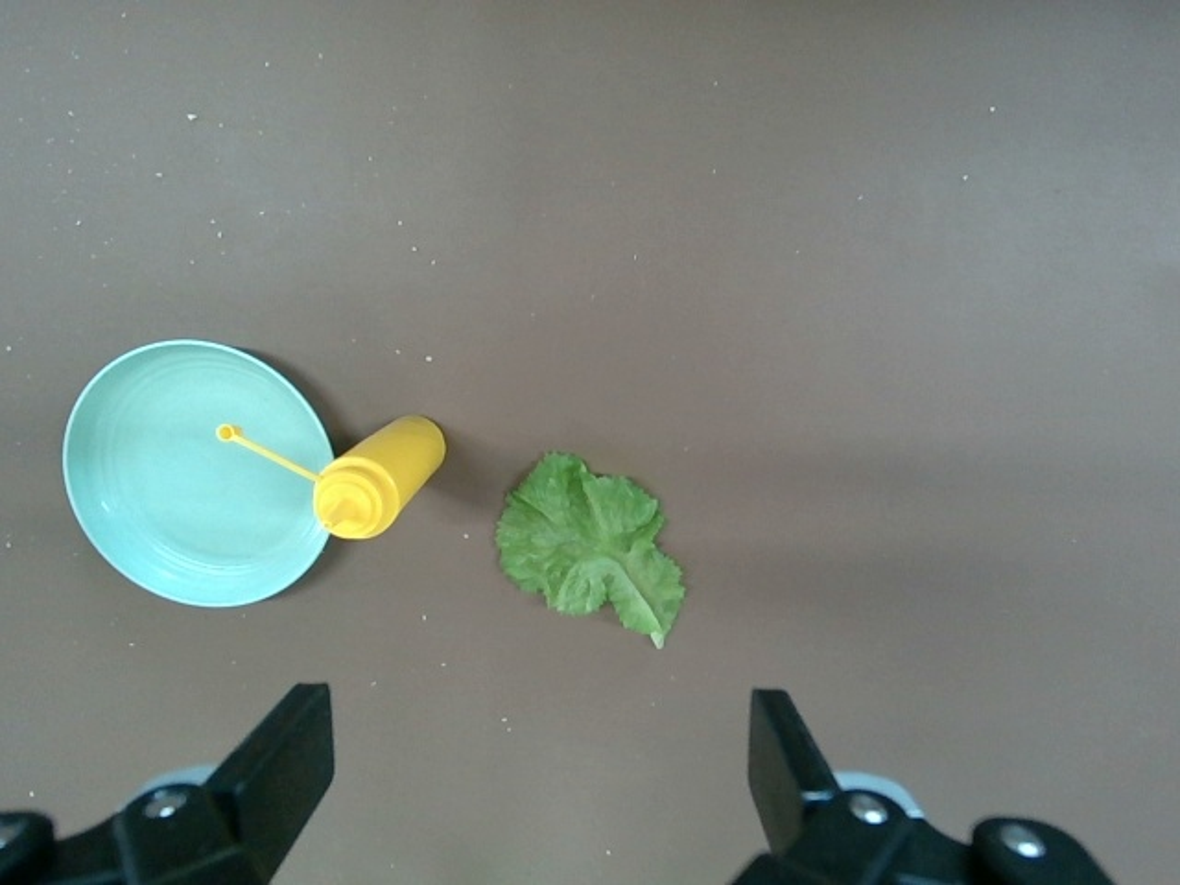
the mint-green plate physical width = 15.7 centimeters
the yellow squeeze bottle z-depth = 38.3 centimeters
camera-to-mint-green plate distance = 53.9 centimeters
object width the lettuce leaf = 14.6 centimeters
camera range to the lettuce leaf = 53.3 centimeters
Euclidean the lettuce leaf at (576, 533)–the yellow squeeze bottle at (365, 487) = 19.1 centimeters
